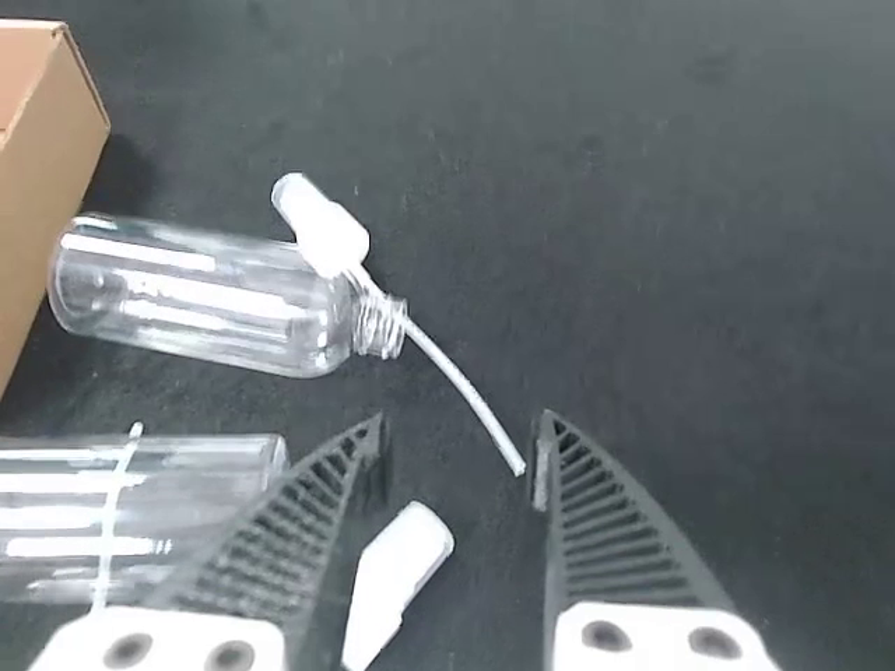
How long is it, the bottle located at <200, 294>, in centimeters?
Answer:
~11.4 centimeters.
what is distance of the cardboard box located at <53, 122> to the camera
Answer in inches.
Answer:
~9.7 inches.
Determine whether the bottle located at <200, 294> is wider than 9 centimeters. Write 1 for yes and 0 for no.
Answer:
0
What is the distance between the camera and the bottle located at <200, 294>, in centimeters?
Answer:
~20.4 centimeters.
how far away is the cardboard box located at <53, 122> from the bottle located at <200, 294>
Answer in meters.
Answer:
~0.108 meters.
